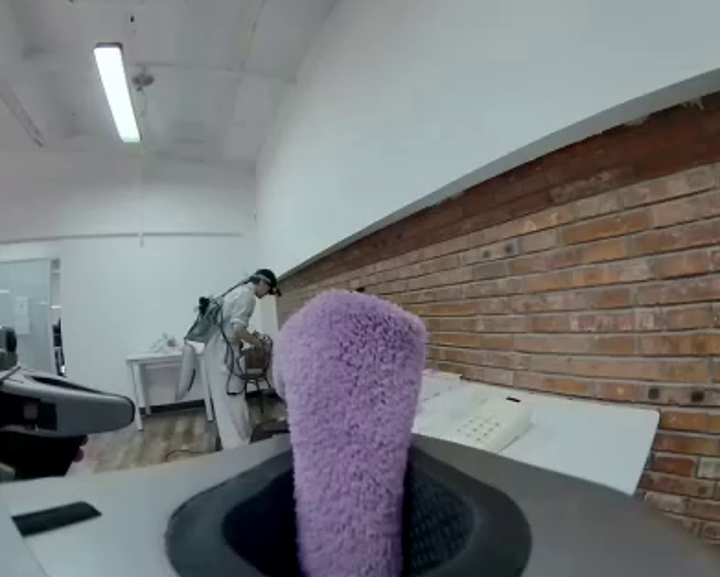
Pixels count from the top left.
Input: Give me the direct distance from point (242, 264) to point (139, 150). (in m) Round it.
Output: 1.96
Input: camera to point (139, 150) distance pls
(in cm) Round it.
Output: 264
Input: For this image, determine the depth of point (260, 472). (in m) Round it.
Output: 0.06
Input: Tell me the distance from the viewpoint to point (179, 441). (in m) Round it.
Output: 2.07
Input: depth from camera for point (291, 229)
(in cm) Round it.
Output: 223
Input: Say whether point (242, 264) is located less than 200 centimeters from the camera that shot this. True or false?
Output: False.
